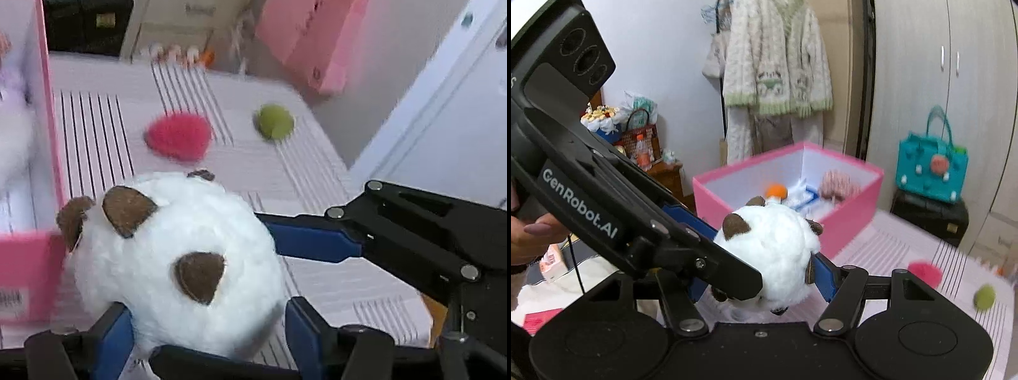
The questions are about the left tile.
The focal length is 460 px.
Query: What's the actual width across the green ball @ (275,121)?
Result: 4.8 centimeters
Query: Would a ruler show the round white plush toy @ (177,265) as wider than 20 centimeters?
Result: nope
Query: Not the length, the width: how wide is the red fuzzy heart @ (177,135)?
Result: 6.3 centimeters
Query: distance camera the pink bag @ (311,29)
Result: 106.8 centimeters
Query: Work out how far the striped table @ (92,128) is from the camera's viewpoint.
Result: 44.7 centimeters
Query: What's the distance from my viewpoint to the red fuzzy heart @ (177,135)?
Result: 44.0 centimeters
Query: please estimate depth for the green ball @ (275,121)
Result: 52.4 centimeters
